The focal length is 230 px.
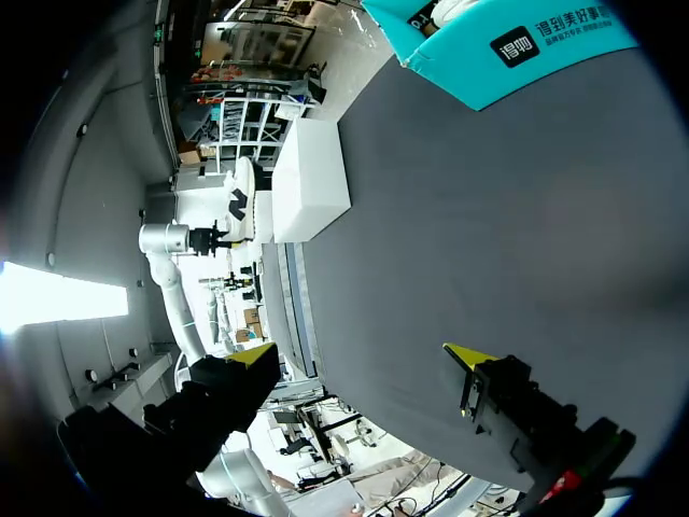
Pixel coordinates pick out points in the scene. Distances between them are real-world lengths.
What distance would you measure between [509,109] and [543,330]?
12.06 inches

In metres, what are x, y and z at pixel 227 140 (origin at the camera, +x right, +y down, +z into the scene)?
(-2.292, -2.147, 2.967)

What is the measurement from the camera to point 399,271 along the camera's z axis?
1.508 ft

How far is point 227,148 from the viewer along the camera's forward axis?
3.60m

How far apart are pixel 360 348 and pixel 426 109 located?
0.63 metres

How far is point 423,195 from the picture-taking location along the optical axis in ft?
1.26

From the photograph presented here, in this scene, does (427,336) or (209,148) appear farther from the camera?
(209,148)

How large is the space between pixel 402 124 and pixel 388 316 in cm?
42.3

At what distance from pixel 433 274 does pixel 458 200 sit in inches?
5.29

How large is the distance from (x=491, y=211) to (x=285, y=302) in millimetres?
1407

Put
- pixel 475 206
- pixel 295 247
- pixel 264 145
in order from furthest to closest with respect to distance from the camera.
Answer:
pixel 264 145 → pixel 295 247 → pixel 475 206

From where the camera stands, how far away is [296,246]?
1088 millimetres

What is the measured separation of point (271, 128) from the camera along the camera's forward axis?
353.2cm

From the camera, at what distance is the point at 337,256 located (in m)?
0.70

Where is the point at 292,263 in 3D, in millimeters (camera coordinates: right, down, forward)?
(-406, -11, 1299)

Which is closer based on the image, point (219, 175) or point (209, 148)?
point (209, 148)

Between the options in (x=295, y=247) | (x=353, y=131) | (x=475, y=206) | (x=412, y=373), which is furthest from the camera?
(x=295, y=247)

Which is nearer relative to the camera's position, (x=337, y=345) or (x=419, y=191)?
(x=419, y=191)

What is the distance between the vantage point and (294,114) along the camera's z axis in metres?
2.82

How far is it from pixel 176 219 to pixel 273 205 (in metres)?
4.54

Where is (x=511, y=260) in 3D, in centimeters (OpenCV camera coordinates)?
(20.5, -0.7, 25.7)

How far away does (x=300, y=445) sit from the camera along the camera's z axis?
3.37 metres

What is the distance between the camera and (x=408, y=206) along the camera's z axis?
420 millimetres
